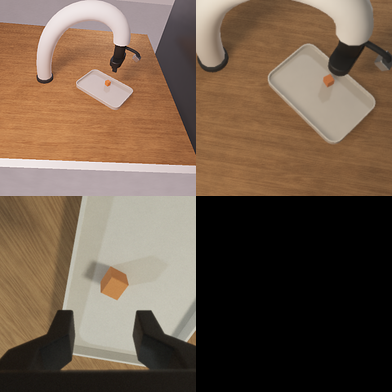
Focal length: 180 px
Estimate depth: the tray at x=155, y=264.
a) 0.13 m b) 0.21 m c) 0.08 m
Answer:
b
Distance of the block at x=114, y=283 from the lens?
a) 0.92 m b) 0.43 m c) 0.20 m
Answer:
c
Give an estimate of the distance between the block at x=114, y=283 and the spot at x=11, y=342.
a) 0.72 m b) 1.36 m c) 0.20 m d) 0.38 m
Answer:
c
